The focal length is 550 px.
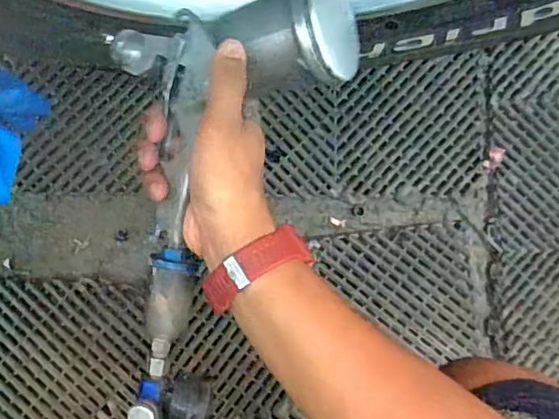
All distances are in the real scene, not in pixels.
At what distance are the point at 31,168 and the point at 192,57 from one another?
0.342 meters

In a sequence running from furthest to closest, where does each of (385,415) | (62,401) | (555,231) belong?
(555,231) > (62,401) > (385,415)

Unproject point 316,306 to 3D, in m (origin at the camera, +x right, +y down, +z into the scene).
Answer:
(0.021, 0.059, 0.345)

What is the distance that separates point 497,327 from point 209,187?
22.30 inches

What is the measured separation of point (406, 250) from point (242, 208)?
43.7 cm

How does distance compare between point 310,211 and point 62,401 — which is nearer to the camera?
point 62,401

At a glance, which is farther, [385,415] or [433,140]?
[433,140]

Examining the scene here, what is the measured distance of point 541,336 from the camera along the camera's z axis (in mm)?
798

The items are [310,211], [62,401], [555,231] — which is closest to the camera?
[62,401]

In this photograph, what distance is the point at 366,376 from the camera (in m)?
0.330

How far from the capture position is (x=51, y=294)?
25.20 inches

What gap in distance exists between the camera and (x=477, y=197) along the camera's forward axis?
78.8cm

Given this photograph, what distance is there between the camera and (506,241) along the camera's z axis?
791 mm

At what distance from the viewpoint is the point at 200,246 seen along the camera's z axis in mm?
384

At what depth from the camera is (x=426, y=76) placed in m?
0.765

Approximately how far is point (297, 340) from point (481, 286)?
510 millimetres

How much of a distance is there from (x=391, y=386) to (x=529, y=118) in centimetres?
58.7

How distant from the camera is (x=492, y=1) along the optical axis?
49.2 cm

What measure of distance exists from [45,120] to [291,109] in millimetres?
311

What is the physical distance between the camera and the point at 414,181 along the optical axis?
2.506ft

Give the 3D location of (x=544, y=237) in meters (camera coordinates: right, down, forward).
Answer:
(0.350, 0.036, 0.804)

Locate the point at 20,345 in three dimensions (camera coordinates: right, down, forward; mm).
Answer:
(-310, 164, 632)

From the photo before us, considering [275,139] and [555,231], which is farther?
[555,231]
